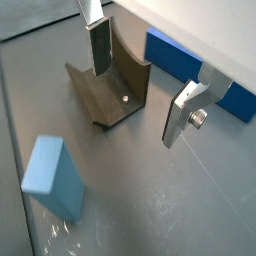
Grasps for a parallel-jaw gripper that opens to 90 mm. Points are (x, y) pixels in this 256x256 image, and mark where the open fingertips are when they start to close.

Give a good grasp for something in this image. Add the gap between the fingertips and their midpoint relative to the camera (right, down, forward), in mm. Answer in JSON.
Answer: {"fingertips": [[43, 231], [63, 136]], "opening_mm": 77, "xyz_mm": [-74, 40, 164]}

